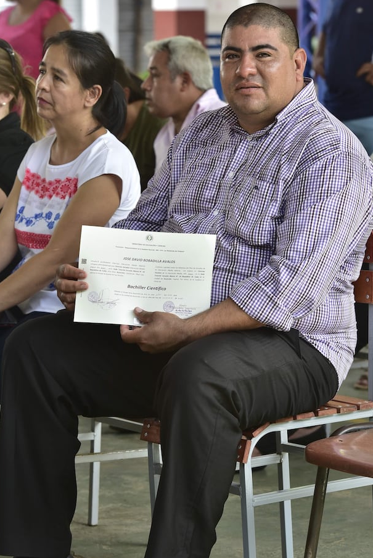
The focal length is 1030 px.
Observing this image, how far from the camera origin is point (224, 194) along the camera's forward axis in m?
2.87

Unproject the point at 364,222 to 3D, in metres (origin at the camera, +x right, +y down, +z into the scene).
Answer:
(0.47, -0.15, 2.74)

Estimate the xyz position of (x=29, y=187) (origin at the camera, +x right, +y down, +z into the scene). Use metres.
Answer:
(-0.51, -0.30, 3.35)

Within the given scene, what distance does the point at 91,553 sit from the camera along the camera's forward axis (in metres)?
3.23

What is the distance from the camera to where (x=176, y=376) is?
2.48 metres

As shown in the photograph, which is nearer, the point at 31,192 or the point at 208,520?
the point at 208,520

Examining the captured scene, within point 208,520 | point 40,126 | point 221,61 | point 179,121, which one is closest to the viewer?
point 208,520

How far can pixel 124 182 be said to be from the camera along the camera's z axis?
3278mm

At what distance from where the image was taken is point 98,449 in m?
3.45

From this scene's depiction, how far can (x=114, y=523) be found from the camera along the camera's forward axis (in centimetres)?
349

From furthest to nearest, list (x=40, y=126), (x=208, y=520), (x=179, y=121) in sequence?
(x=179, y=121) > (x=40, y=126) > (x=208, y=520)

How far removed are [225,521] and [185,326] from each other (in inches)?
43.3

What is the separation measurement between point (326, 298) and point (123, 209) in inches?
34.9

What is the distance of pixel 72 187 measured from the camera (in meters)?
3.26

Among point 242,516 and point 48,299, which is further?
point 48,299

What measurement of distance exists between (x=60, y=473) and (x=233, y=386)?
23.8 inches

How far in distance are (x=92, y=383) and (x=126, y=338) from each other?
0.65 ft

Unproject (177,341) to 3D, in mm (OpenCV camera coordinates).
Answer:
(-24, 160, 2624)

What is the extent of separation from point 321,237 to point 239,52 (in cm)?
63

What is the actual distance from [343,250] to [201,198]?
18.8 inches

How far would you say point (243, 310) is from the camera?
2.59 metres

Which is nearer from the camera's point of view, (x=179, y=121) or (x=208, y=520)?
(x=208, y=520)

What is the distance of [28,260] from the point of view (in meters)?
3.27
